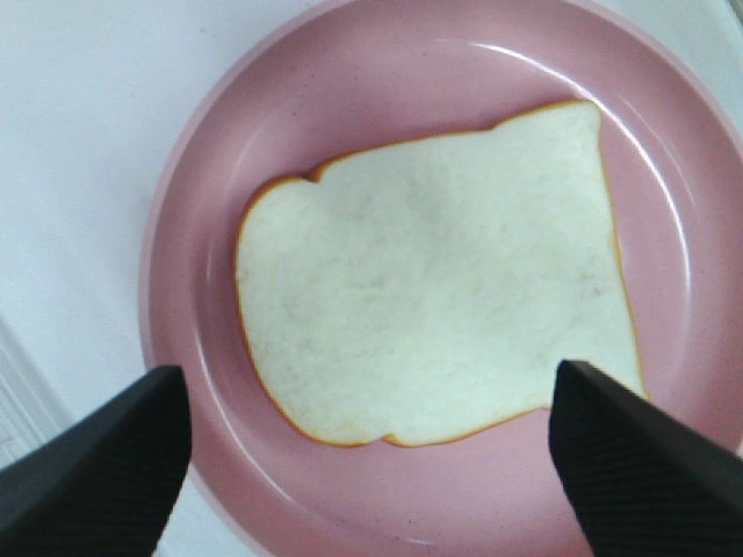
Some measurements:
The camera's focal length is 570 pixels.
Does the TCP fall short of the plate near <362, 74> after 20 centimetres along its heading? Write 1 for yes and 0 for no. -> 0
